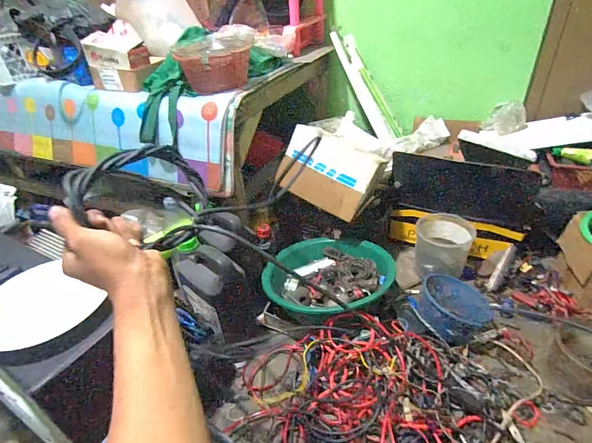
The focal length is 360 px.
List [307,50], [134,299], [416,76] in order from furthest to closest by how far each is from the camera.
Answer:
1. [416,76]
2. [307,50]
3. [134,299]

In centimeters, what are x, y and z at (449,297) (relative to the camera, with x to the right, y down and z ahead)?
(43.7, 21.8, 103.1)

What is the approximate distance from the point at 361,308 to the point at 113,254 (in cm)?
65.4

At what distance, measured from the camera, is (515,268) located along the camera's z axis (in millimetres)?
1061

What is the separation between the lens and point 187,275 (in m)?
0.833

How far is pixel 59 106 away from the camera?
3.423ft

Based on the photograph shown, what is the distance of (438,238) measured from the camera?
1112 millimetres

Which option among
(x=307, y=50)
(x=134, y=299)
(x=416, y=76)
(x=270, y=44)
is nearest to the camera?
(x=134, y=299)

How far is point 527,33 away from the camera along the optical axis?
1071mm

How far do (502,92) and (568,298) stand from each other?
0.677 metres

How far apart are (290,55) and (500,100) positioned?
0.718 metres

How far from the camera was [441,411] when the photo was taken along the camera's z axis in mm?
756

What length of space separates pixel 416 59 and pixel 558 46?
415 millimetres

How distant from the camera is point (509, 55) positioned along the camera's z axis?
1.131 metres

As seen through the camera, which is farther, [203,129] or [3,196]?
[3,196]

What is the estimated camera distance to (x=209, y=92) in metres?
0.877

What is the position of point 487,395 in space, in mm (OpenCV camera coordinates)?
(419, 380, 787)

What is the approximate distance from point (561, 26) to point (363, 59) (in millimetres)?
587

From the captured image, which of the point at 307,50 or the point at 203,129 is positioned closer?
the point at 203,129

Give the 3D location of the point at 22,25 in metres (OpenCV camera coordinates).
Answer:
(-0.751, -0.537, 0.988)

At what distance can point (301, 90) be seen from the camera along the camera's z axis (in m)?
1.165

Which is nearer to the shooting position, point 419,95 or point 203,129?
point 203,129

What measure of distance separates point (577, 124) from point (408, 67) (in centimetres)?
54.7
